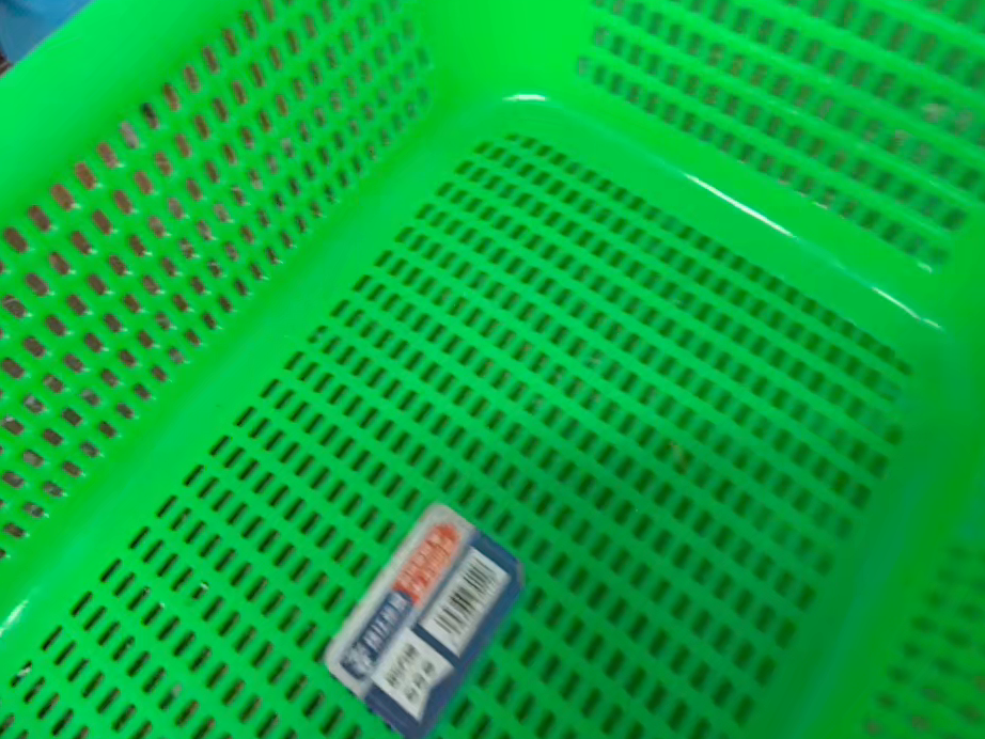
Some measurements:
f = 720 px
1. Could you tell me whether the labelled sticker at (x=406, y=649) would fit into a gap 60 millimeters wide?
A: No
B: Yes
B
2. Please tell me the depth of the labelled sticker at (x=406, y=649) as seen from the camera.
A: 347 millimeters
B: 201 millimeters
B
